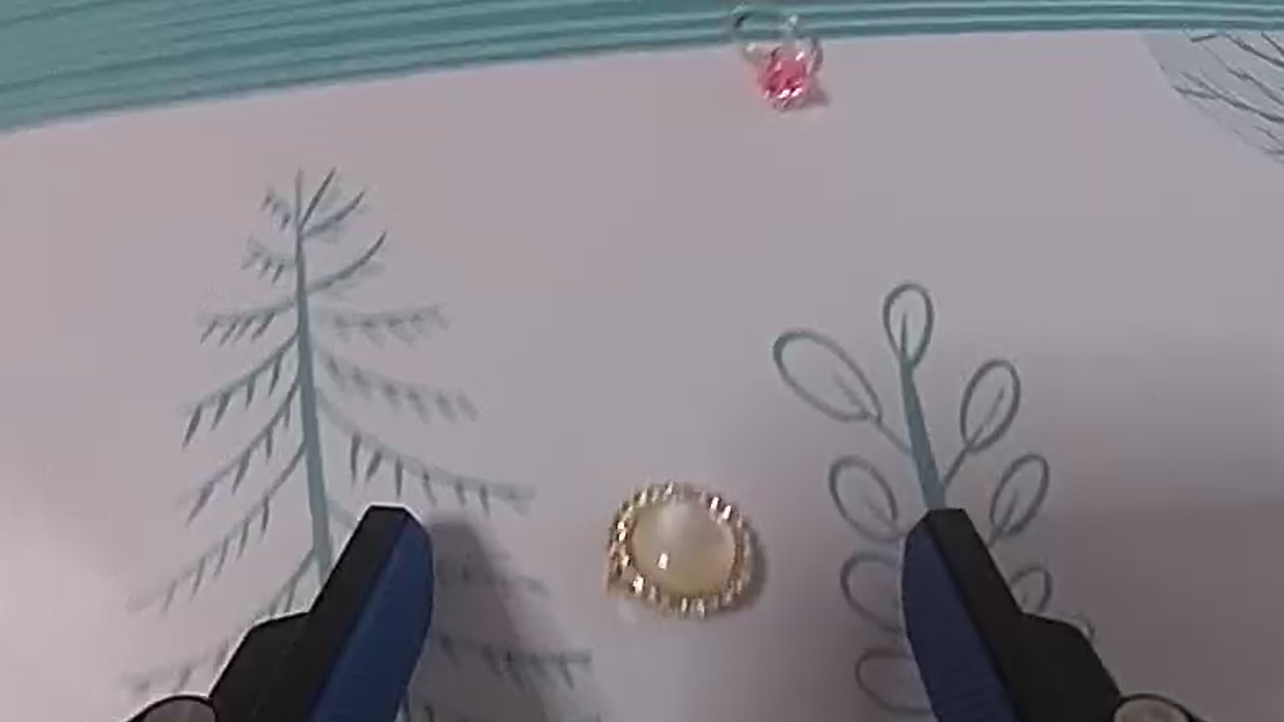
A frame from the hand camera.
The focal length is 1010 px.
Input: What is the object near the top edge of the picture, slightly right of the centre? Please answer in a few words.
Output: A clear ring-like trinket with a pink gem
Input: Does the pearl brooch at <683, 552> measure wider than 1 centimeter across? True or false?
Output: True.
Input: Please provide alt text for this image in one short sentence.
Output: Two gripper jaws flank a round, gold-edged ornament on a pale surface decorated with blue-green plant drawings.
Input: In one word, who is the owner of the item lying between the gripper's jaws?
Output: Unknown; the photo does not show who owns it.
